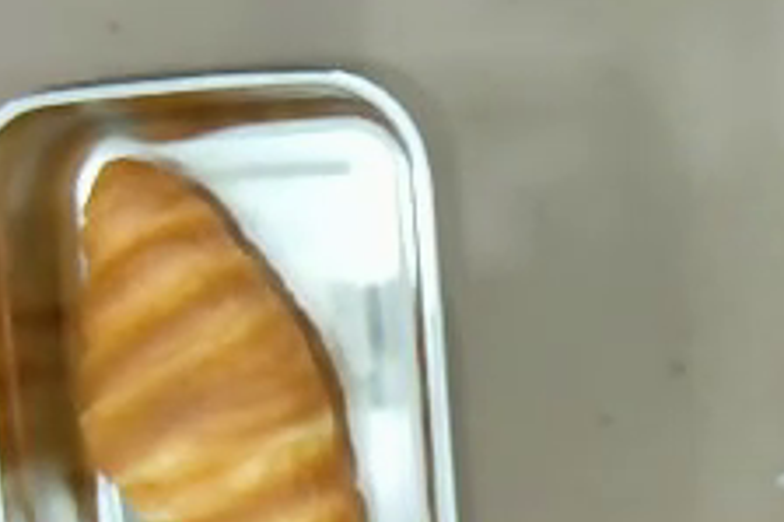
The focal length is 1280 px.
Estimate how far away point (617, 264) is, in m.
0.365
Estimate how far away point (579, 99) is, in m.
0.360
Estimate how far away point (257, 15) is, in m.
0.360
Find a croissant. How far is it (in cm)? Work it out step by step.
Pixel: (208, 380)
Endpoints: (83, 425), (333, 374)
Span in the image = sqrt((333 - 83)^2 + (425 - 374)^2) = 255 px
Actual span ≈ 7.1 cm
Depth = focal length * actual span / span in the image = 1280 * 7.1 / 255 = 35.6 cm
